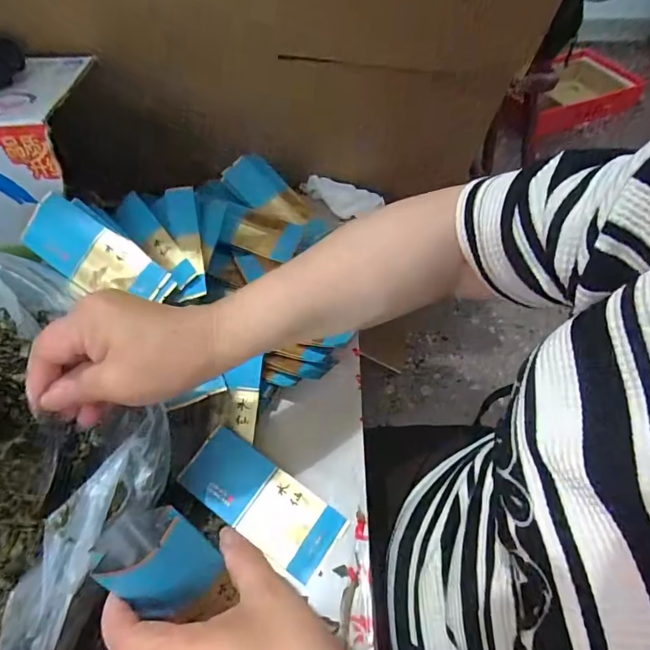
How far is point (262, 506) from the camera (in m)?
0.350
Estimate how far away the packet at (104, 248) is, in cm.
39.7
